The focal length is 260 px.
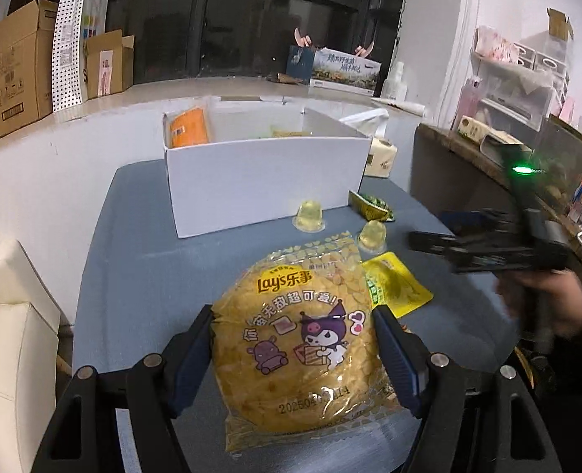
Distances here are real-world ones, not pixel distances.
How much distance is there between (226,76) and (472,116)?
967 mm

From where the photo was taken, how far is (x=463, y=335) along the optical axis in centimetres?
23.5

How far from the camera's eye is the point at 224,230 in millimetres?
325

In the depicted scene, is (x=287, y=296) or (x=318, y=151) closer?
(x=287, y=296)

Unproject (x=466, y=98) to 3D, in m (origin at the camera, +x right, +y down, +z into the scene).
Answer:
(0.619, -0.496, 0.653)

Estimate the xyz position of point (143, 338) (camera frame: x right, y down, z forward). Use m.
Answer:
(-0.135, 0.092, 0.193)

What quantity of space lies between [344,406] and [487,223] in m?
0.26

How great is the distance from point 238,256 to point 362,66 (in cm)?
90.6

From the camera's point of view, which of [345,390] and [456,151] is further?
[456,151]

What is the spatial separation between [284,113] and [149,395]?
1.654ft

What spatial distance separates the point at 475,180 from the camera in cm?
105.3

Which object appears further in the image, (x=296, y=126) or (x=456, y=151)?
(x=456, y=151)

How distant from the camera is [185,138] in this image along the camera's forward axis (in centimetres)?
30.9

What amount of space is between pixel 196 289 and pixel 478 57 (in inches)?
42.48

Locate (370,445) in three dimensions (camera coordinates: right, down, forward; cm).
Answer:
(6.2, 16.5, 14.5)

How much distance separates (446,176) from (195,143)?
3.308 ft

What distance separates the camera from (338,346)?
9.4 centimetres

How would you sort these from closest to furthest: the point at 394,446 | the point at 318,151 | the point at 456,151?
the point at 394,446, the point at 318,151, the point at 456,151

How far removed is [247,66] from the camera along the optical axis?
2.895 feet

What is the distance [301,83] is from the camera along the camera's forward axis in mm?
831

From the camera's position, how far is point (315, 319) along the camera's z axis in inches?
3.87

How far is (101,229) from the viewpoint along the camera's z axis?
0.955 feet

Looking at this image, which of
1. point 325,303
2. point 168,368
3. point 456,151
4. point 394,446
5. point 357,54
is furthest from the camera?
point 357,54
